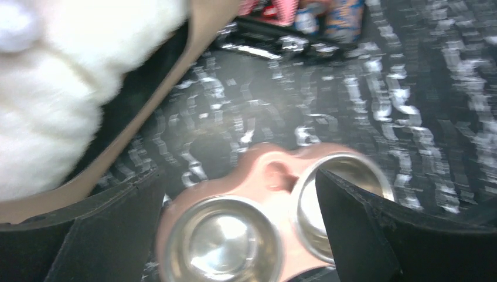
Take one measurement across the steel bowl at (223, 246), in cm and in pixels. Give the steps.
Actual size ~ 12.9 cm
Edge pixels: (169, 238), (280, 238)
Size in pixels = 280 - 169 = 111 px
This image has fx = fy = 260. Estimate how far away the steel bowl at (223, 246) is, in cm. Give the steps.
Distance from the camera = focal length * actual size / size in pixels = 260 * 12.9 / 111 = 30.2 cm
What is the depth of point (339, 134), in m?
0.385
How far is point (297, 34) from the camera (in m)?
0.333
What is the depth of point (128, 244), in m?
0.103
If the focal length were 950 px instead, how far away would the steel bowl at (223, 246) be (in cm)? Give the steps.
Distance from the camera = focal length * actual size / size in pixels = 950 * 12.9 / 111 = 110.4 cm
